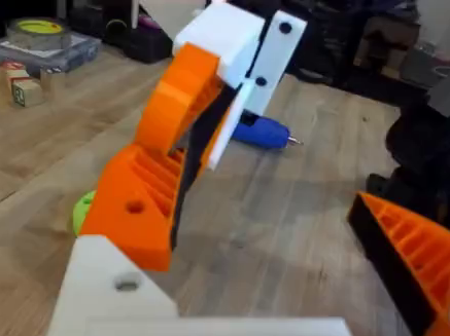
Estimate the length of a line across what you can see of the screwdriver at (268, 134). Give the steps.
Actual size ≈ 4.5 cm
Opposite edges: (264, 148), (273, 120)
Size in pixels = sqrt((273 - 264)^2 + (148 - 120)^2) = 29 px
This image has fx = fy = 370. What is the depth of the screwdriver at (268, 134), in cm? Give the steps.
Distance = focal length * actual size / size in pixels = 370 * 4.5 / 29 = 57.4 cm
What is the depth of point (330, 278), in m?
0.390
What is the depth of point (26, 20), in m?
0.717
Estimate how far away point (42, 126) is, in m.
0.534
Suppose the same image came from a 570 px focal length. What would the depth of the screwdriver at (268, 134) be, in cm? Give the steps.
Distance = focal length * actual size / size in pixels = 570 * 4.5 / 29 = 88.4 cm
